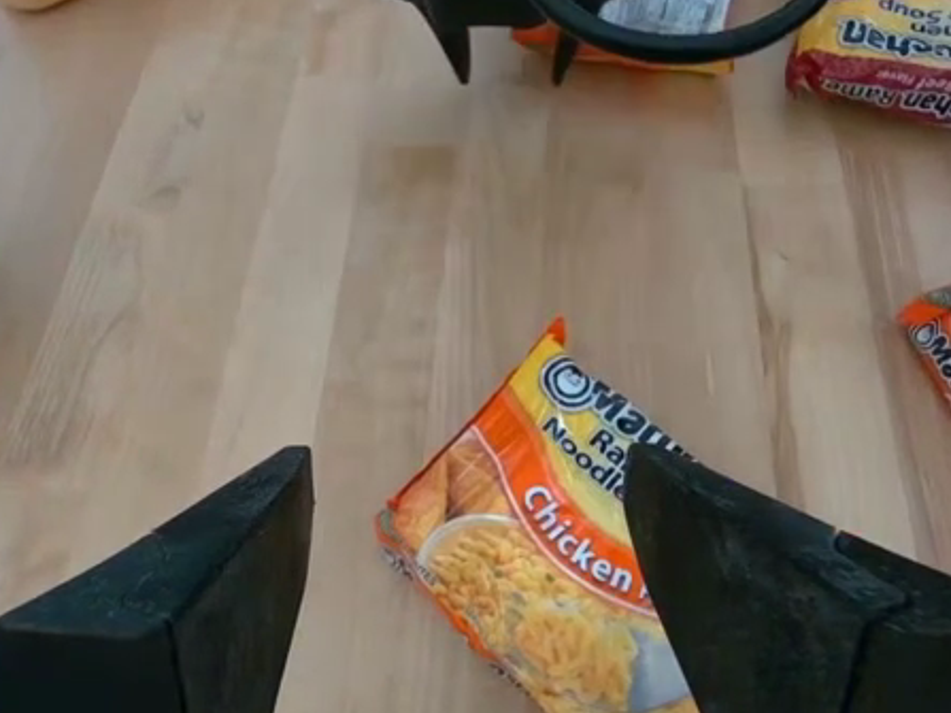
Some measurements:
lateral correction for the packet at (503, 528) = right
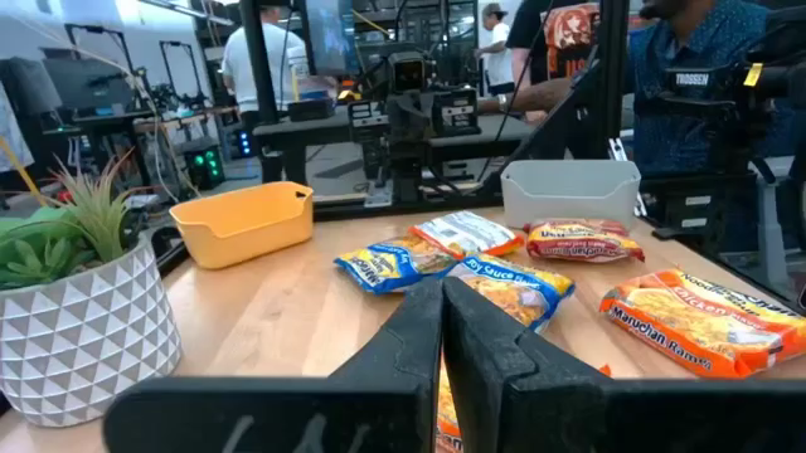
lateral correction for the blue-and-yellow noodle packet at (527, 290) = right
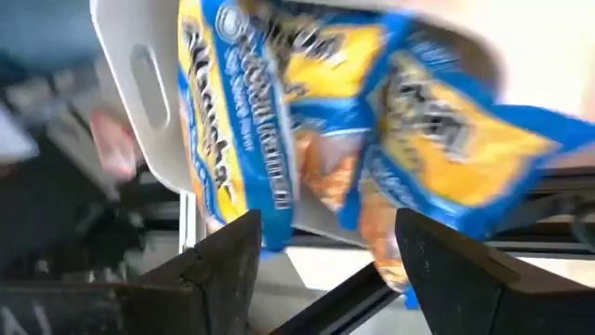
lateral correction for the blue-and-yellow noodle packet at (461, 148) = right
